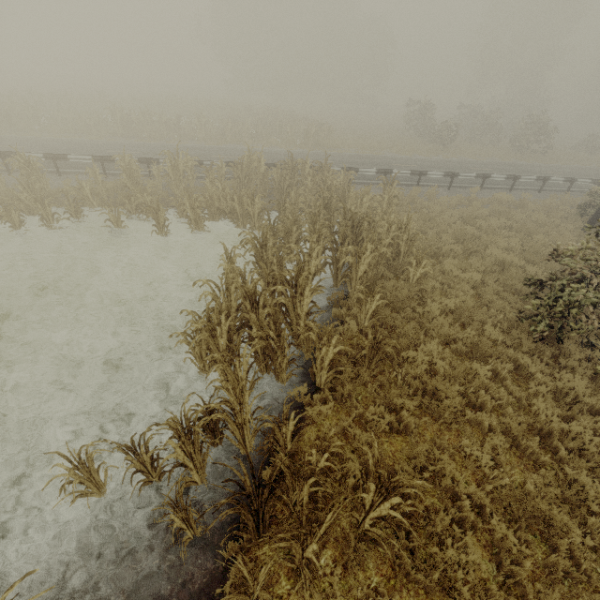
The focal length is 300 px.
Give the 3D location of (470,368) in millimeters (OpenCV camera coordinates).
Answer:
(3806, 1541, 6711)

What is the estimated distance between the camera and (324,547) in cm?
398

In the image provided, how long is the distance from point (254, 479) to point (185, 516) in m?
1.26

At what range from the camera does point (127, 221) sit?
482 inches

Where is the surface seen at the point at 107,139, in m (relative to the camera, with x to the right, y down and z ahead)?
(-13.45, -11.22, 20.94)

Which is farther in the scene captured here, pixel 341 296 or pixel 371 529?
pixel 341 296

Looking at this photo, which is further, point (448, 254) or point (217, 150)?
point (217, 150)

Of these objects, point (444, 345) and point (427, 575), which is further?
point (444, 345)

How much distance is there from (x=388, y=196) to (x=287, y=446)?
371 inches

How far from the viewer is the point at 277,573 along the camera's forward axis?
374 cm

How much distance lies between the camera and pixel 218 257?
1064 centimetres

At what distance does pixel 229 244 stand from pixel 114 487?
337 inches

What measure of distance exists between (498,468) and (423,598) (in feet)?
7.85

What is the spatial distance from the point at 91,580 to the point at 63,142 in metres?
22.6

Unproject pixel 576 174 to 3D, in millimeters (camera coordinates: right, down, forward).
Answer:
(20376, -9237, 22141)

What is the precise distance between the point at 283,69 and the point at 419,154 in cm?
3217

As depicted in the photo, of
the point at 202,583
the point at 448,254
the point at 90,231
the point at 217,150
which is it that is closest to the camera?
the point at 202,583

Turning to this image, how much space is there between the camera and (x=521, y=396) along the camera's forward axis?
236 inches

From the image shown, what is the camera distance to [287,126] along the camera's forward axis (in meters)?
26.6

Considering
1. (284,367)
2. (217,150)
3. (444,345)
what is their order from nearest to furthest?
(284,367)
(444,345)
(217,150)

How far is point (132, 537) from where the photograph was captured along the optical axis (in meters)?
4.03

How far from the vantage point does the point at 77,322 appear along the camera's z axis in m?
7.76
